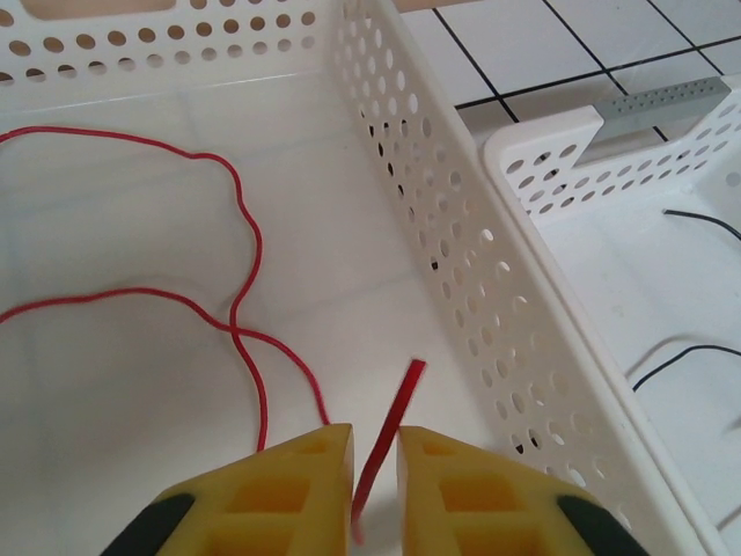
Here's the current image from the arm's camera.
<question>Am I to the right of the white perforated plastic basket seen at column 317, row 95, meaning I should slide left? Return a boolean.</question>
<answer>True</answer>
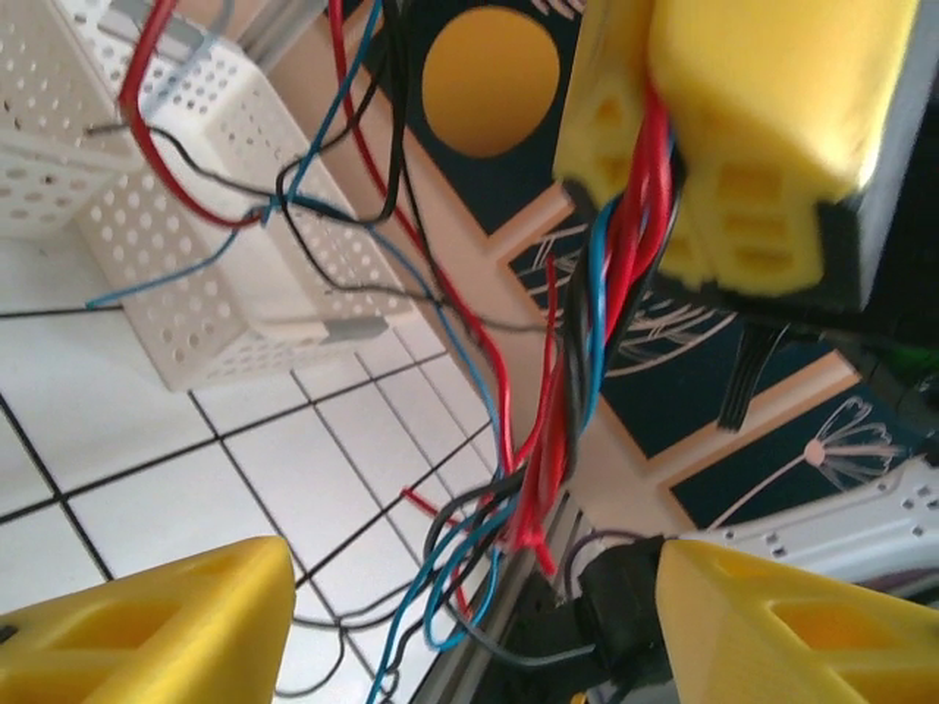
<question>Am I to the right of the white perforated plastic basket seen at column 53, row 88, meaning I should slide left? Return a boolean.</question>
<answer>True</answer>
